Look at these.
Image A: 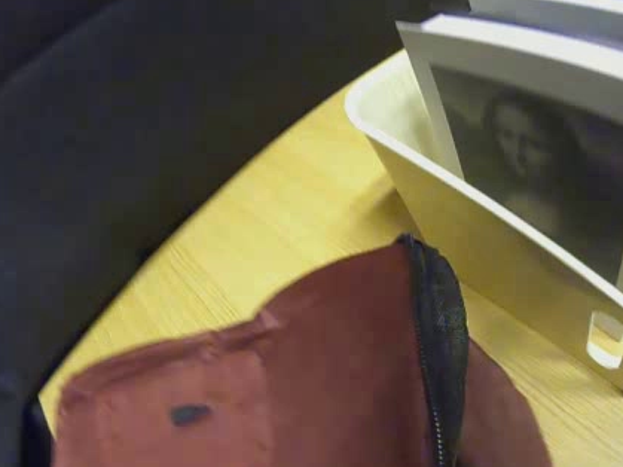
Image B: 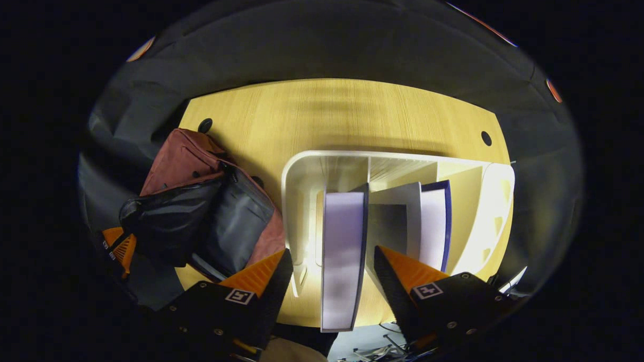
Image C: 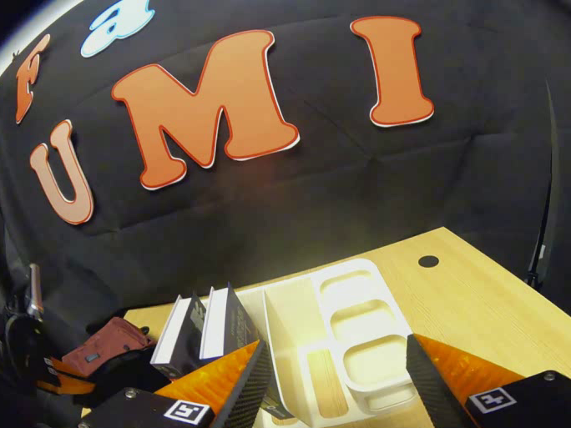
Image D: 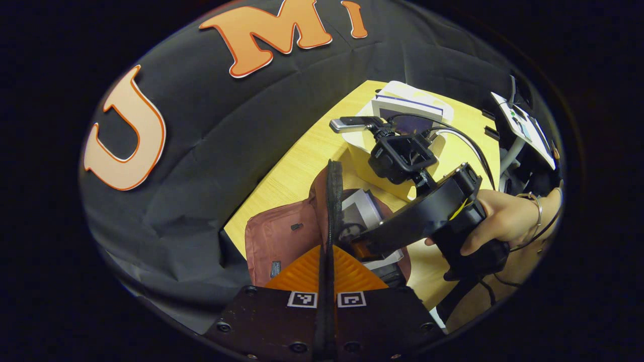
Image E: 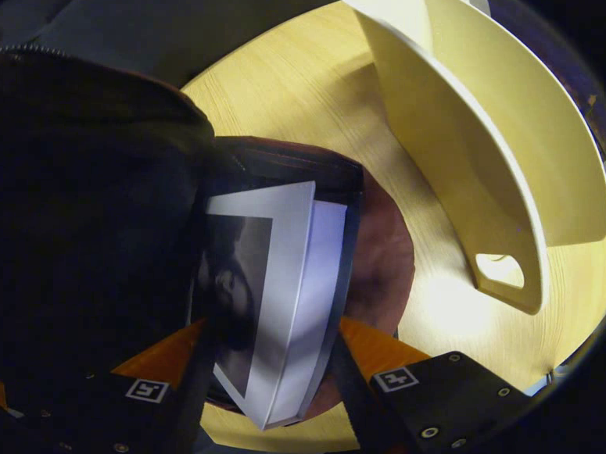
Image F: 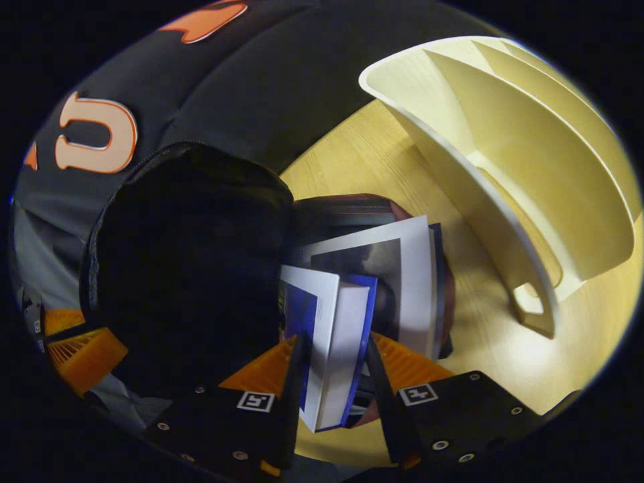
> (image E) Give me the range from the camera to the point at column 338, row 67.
About 261 millimetres.
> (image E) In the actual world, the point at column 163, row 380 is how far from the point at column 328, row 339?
About 74 millimetres.
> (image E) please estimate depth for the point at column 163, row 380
About 68 millimetres.
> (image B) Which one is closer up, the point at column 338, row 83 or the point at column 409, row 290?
The point at column 409, row 290.
